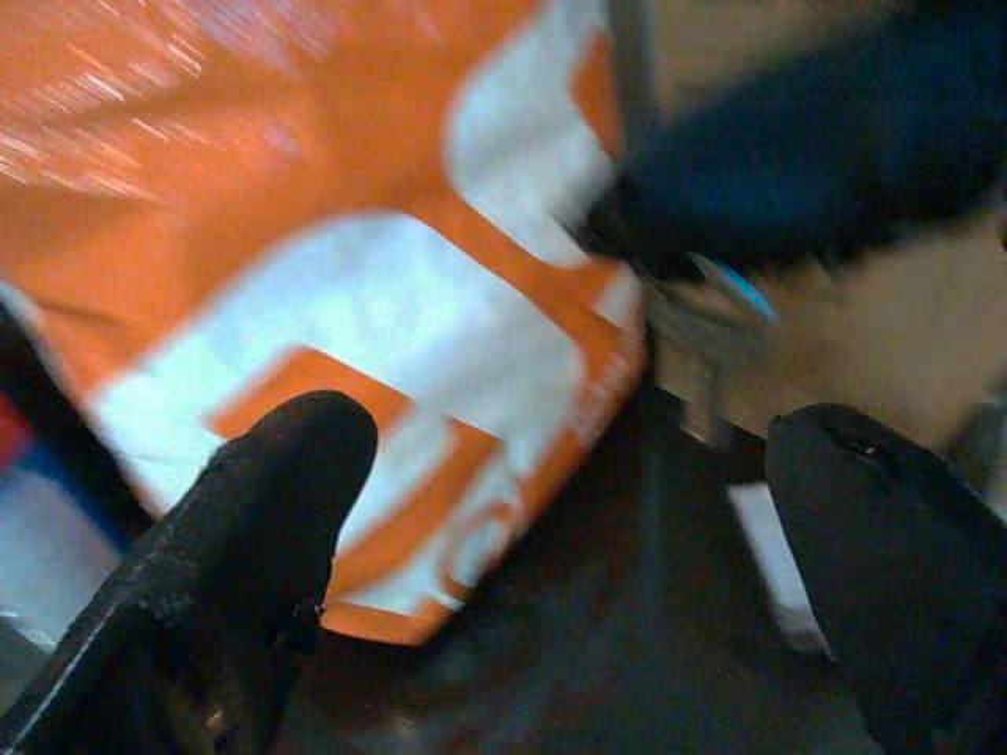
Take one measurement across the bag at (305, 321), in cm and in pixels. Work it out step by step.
Actual size ~ 33.4 cm
Opposite edges: (21, 321), (641, 321)
Size in the image = 641 - 21 = 620 px
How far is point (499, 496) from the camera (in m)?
0.363
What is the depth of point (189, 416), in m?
0.256
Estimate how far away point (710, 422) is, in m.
0.430
